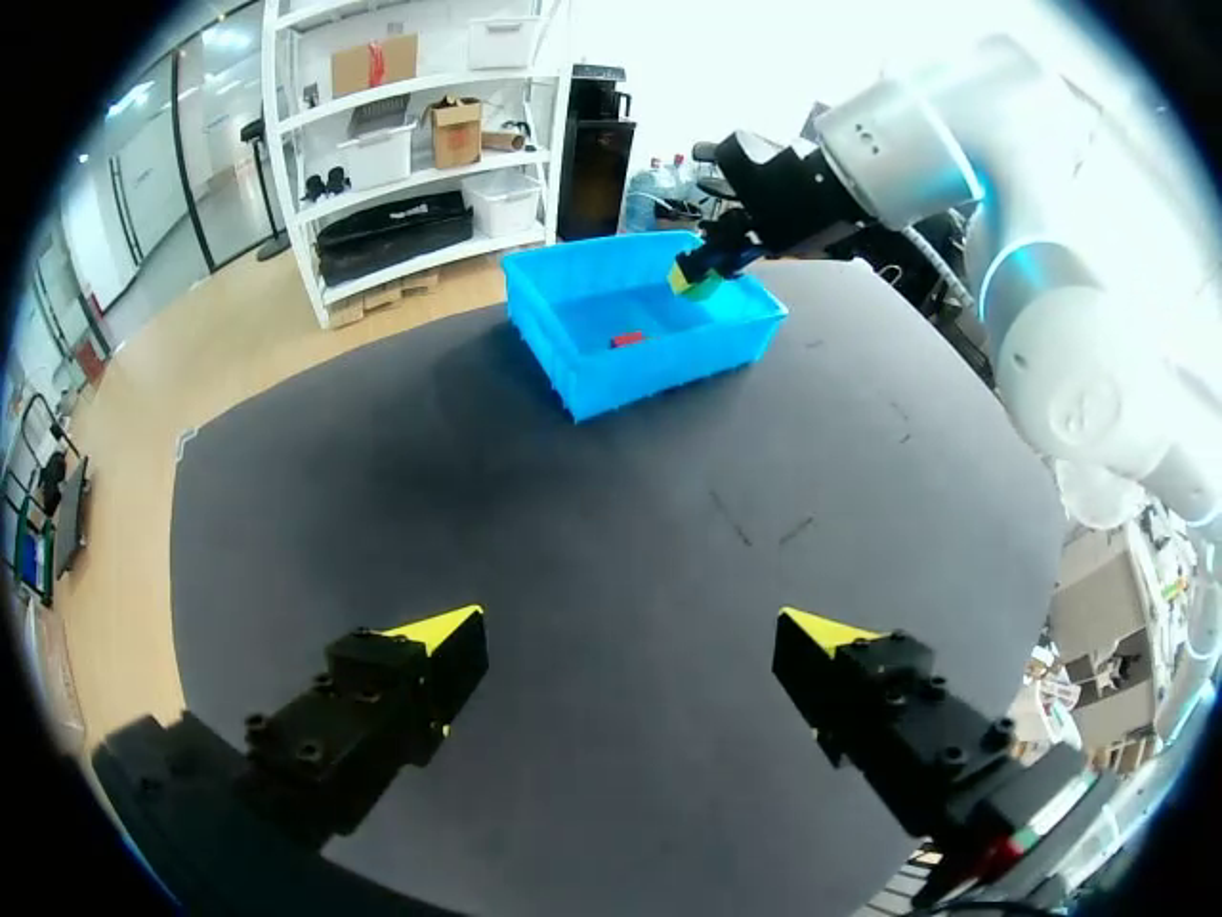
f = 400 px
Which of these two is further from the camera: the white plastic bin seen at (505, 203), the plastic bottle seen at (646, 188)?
plastic bottle
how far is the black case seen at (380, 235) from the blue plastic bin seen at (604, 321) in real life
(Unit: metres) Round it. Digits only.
1.51
